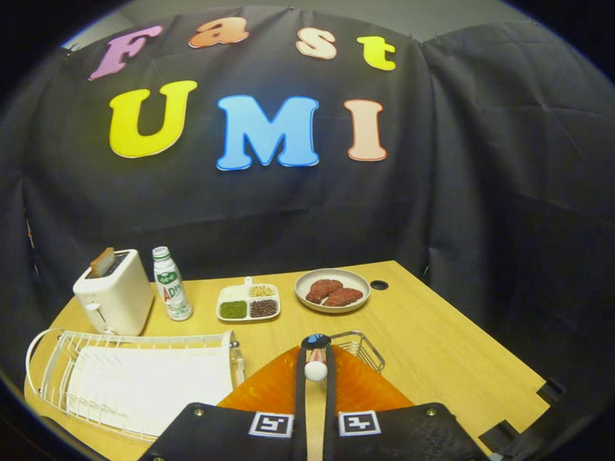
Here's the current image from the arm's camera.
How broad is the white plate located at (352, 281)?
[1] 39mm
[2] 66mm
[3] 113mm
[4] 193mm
4

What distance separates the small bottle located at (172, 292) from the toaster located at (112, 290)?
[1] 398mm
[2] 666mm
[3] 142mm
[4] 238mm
3

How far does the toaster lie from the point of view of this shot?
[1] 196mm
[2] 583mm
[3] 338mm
3

